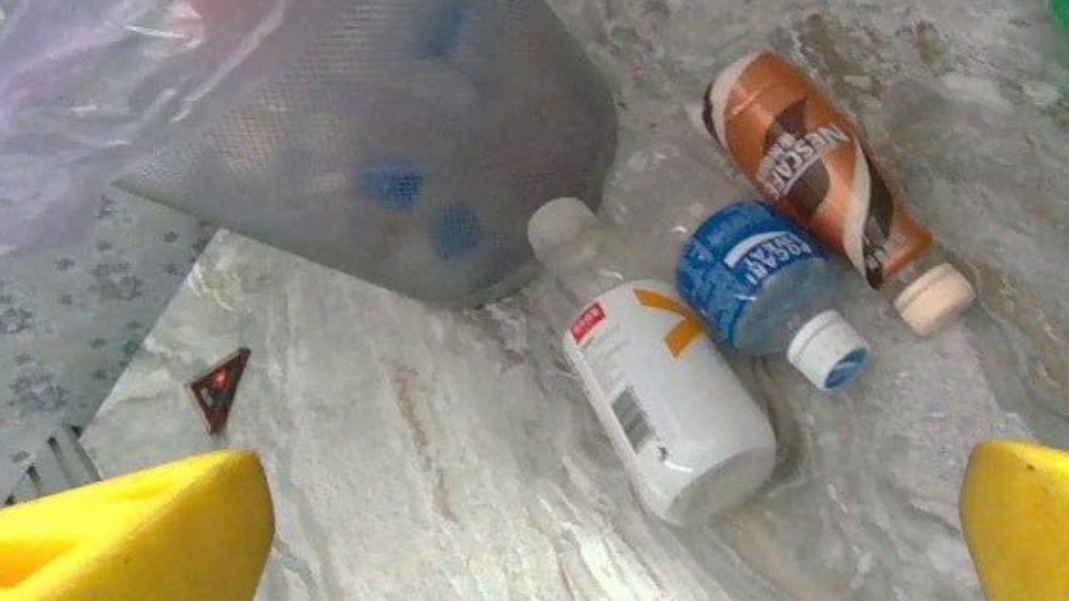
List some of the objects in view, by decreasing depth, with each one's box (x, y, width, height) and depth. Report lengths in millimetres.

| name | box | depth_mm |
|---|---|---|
| black red triangular object | [186, 347, 64, 87] | 583 |
| brown Nescafe bottle | [703, 51, 271, 285] | 364 |
| white plastic bottle | [529, 197, 248, 328] | 310 |

